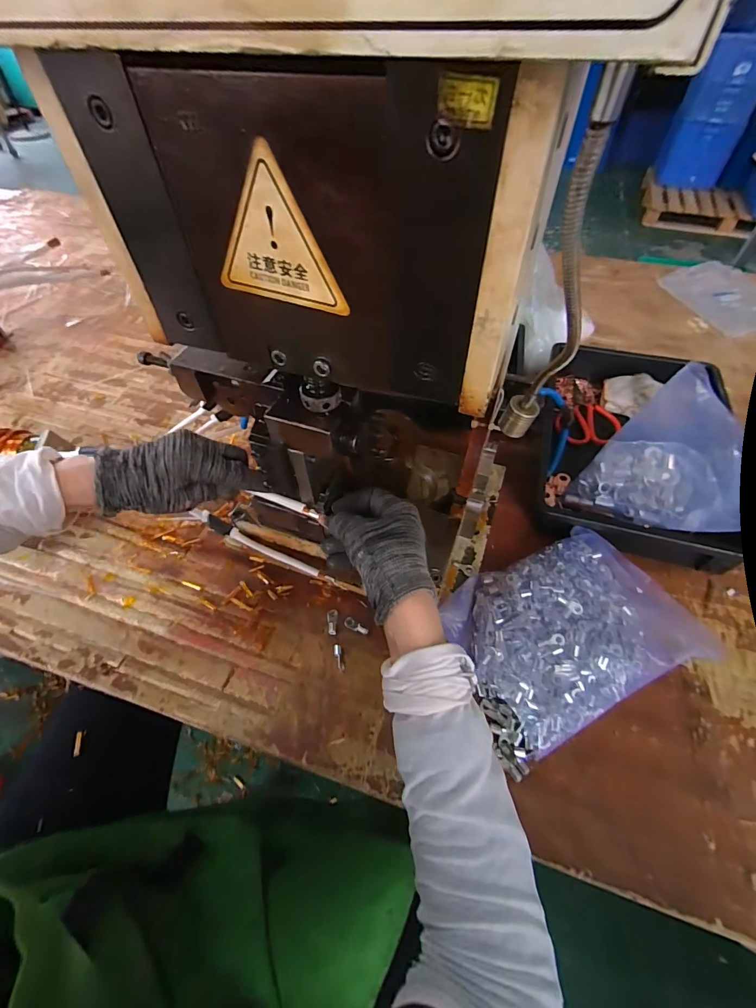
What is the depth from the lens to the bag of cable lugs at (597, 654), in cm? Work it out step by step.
Edge pixels: (501, 763), (712, 633)
Physical span across the line of sight ≈ 26.2 cm
Span in pixels = √((712 − 501)² + (763 − 633)²) = 248 px
Focal length ≈ 410 px
Depth = focal length × physical span / span in pixels = 410 × 26.2 / 248 = 43.3 cm
